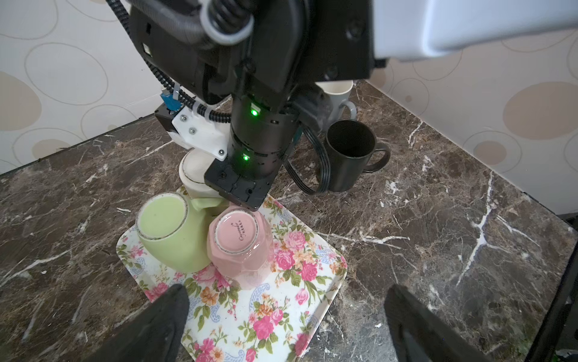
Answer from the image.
Comparing the floral tray @ (262, 323) with the pink mug @ (239, 238), the fingertips are nearer to the pink mug.
Relative to the jaws, the side-to-side position of the black mug @ (352, 144) is 0.118 m to the right.
The along-axis distance from the fingertips to the black mug @ (352, 144) works out to 0.290 m.
For the fingers to line up with the green mug @ (173, 219), the hand should shift 0.128 m to the left.
Measured along the approach axis, the fingertips are short of the green mug @ (173, 219) by 0.124 m.
